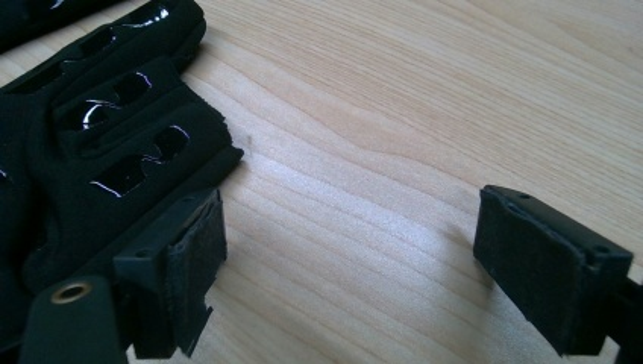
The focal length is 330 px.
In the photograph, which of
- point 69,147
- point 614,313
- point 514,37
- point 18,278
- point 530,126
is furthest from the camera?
point 514,37

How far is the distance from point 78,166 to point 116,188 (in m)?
0.014

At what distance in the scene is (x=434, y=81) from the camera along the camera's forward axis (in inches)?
5.50

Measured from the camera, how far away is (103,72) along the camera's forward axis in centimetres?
11.7

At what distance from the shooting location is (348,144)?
0.123 metres

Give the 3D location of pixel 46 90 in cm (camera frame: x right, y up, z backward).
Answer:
(-9.2, 3.1, -11.0)

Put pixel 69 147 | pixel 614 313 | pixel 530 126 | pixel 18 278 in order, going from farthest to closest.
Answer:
pixel 530 126
pixel 69 147
pixel 18 278
pixel 614 313

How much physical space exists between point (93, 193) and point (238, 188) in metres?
0.042

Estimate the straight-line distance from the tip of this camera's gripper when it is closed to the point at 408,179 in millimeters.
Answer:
23

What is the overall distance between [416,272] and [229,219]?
6.2 cm

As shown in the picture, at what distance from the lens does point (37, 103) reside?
0.107 metres

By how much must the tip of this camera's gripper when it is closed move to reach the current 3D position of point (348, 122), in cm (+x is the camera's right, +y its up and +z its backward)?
(0.2, 3.0, -1.6)

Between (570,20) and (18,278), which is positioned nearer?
(18,278)

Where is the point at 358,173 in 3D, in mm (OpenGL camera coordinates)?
(13, 3, -117)

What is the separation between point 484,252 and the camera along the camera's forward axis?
0.301ft

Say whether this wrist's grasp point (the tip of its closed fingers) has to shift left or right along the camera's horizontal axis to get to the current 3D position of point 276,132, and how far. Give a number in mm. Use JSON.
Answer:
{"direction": "left", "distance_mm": 26}

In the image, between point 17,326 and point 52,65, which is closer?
point 17,326

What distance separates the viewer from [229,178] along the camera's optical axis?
0.116m

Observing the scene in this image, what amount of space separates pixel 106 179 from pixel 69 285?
0.167 feet

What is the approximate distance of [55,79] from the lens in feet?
0.373

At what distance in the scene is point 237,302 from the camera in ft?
0.314

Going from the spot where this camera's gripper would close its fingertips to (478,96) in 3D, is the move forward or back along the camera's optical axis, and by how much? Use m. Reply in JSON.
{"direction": "forward", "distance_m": 0.023}

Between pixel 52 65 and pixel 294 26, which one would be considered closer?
pixel 52 65

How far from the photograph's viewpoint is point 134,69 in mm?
121

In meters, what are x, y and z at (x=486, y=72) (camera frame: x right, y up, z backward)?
(0.072, 0.048, -0.142)

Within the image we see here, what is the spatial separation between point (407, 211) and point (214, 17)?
0.430ft

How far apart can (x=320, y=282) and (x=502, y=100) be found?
104mm
